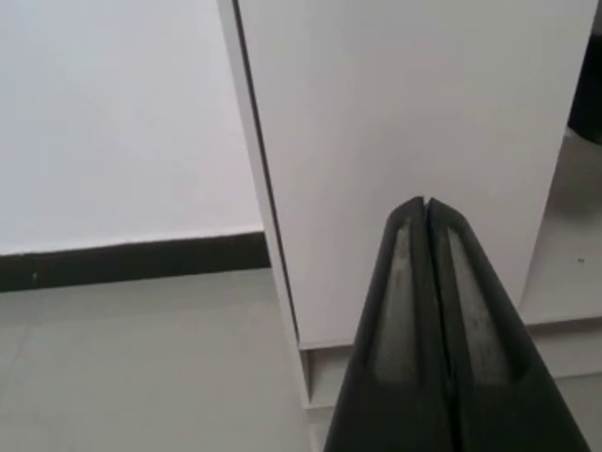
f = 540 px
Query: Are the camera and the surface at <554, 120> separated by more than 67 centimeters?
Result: Nope
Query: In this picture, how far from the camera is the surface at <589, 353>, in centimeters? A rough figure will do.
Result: Around 60 centimeters
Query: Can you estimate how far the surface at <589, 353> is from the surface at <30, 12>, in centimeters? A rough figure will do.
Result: Around 69 centimeters
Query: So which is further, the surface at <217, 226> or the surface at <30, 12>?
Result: The surface at <217, 226>
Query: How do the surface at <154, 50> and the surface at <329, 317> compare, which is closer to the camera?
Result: The surface at <329, 317>
